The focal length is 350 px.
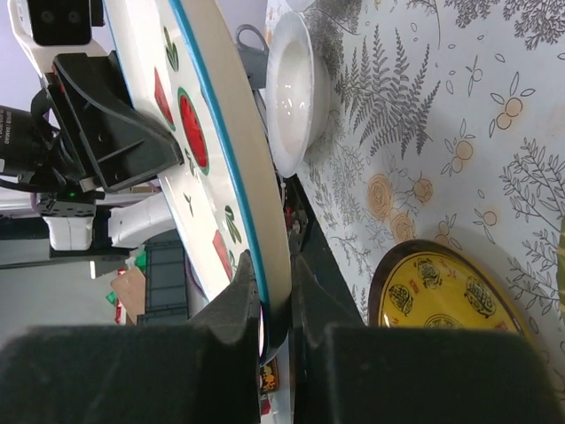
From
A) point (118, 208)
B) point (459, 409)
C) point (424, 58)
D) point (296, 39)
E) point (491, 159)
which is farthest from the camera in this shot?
point (118, 208)

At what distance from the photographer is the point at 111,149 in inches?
9.94

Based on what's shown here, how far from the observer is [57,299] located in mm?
2931

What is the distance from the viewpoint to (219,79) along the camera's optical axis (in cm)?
8.3

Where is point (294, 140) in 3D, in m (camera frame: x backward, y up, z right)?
(-0.435, 0.089, 0.014)

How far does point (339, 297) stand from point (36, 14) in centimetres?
36.4

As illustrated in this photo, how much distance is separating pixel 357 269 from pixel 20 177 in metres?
0.332

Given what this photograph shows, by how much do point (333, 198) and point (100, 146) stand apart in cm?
23.2

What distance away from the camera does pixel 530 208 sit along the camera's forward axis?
0.547 feet

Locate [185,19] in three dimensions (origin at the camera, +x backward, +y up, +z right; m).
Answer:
(-0.081, 0.045, -0.022)

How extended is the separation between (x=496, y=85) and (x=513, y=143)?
0.033 metres

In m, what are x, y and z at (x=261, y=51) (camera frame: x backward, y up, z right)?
(-0.528, 0.242, -0.032)

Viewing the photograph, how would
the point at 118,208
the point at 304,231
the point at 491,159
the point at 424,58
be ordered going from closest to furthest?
the point at 491,159
the point at 424,58
the point at 304,231
the point at 118,208

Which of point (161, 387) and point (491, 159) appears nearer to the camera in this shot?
point (161, 387)

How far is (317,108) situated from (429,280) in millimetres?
202

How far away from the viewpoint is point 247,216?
8.8 cm

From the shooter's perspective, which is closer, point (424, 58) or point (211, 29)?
point (211, 29)

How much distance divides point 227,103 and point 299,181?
1.361 ft

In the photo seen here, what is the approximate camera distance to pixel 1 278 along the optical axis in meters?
2.924

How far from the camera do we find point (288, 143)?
44.4cm

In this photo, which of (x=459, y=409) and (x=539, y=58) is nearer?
(x=459, y=409)

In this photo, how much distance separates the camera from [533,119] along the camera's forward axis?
163 mm

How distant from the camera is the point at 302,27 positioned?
0.346 metres
